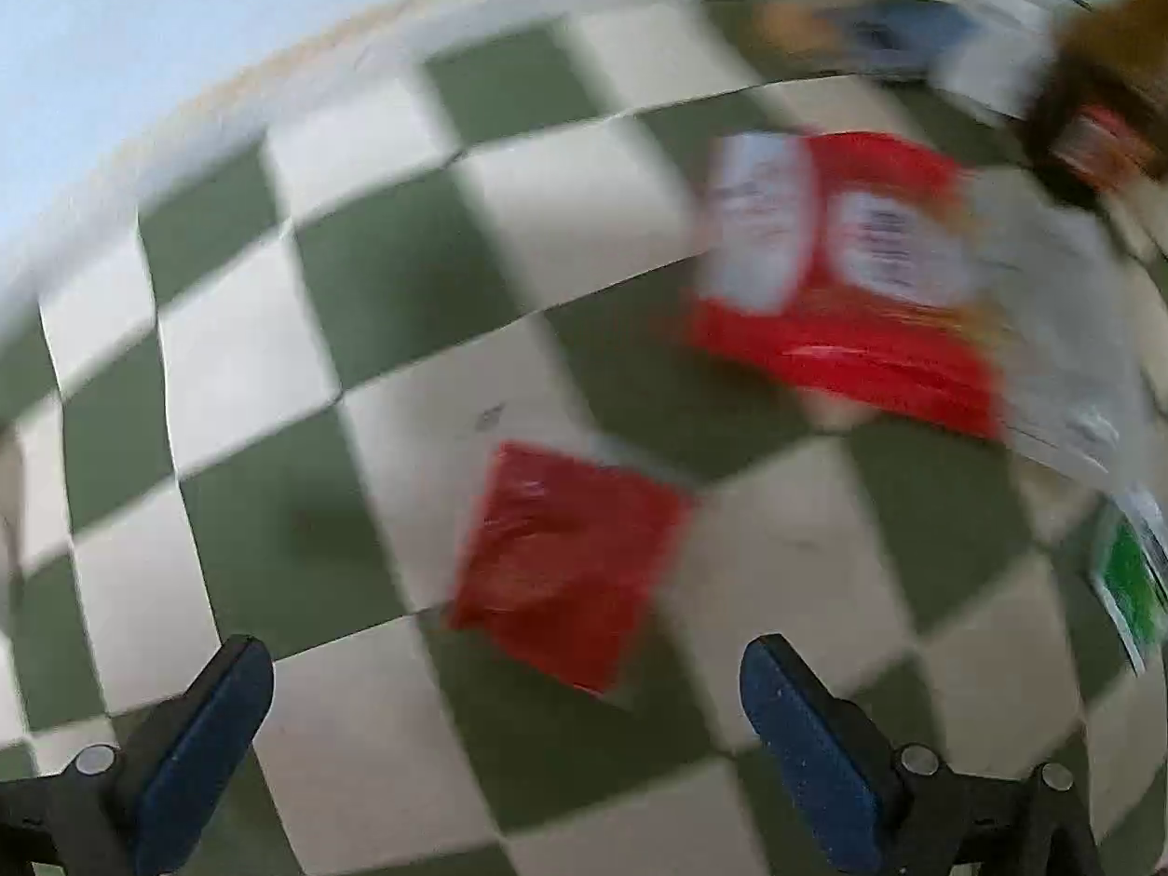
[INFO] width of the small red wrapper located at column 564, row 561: 0.061 metres
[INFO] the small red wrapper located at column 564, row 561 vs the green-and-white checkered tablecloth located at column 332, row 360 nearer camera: the small red wrapper
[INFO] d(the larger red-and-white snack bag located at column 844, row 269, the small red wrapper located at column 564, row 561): 0.155 metres
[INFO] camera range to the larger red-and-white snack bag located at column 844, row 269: 0.183 metres
